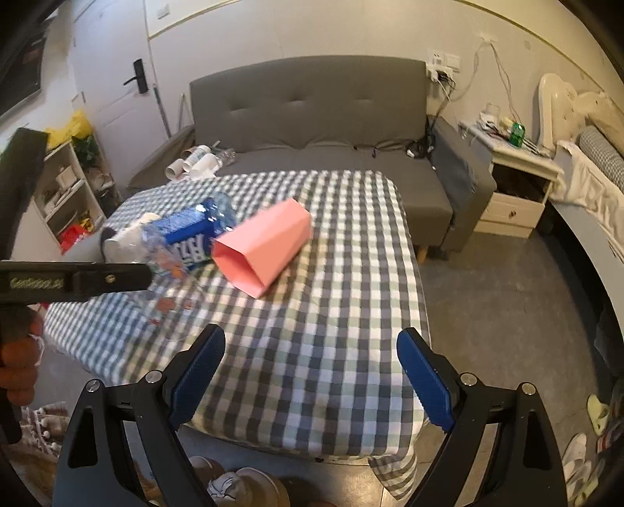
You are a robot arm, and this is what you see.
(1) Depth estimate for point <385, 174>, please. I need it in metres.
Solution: About 0.793 metres.
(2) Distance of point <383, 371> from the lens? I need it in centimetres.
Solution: About 16.8 centimetres.
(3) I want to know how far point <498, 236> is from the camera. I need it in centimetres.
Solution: About 94.9 centimetres.
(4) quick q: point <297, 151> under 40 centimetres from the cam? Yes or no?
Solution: No.
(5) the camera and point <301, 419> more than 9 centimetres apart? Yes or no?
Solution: Yes.
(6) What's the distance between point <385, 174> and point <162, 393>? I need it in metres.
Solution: About 0.872 metres.
